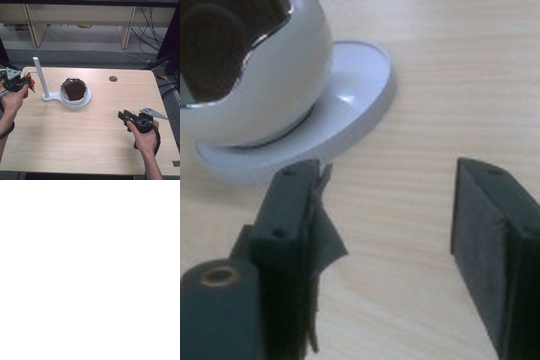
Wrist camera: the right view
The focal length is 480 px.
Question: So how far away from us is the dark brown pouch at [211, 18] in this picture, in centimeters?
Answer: Approx. 29.1cm

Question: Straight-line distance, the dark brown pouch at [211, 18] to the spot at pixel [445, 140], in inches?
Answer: Approx. 6.5in

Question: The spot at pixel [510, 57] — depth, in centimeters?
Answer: Approx. 33.3cm

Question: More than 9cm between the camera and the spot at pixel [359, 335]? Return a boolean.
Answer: True

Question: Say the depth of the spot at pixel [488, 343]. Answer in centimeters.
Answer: Approx. 19.0cm

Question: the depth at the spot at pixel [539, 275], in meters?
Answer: Approx. 0.075m

